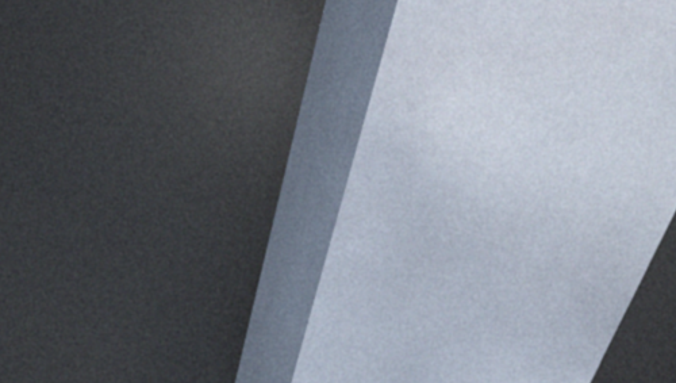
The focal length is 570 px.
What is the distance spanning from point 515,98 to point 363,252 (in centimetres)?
3.3

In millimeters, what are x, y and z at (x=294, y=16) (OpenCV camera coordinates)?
(-13, -46, 159)

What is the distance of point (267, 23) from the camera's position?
15.8 centimetres

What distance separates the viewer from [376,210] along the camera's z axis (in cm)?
9.5

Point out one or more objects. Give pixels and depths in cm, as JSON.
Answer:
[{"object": "block", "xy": [472, 218], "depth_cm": 9.8}]

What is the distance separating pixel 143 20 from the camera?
0.500 feet

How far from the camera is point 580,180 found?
0.325 ft

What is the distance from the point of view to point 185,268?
17.3 cm

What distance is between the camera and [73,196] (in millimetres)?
161

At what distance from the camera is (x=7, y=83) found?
0.492 ft

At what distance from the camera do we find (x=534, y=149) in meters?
0.096

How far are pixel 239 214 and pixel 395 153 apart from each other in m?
0.088

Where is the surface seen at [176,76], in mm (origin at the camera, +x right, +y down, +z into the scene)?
(-45, -32, 158)
